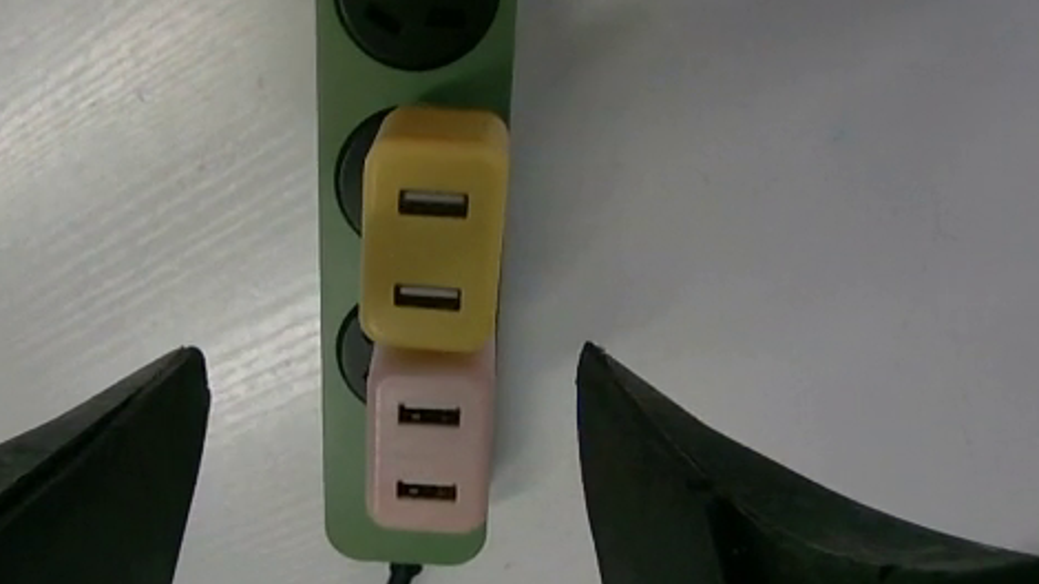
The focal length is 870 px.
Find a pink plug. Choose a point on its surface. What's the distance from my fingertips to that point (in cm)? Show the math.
Where the fingertips would meet: at (386, 373), depth: about 14.9 cm
Pink plug: at (427, 397), depth: about 17.4 cm
Ahead = object depth - fingertip depth = 17.4 - 14.9 = 2.5 cm
Right of the fingertips: about 0.7 cm
Down from the fingertips: about 0.8 cm
Distance = sqrt(ahead^2 + right^2 + down^2) = sqrt(2.5^2 + 0.7^2 + 0.8^2) = 2.7 cm
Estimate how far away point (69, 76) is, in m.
0.232
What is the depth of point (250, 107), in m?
0.232
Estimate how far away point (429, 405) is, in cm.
17.5
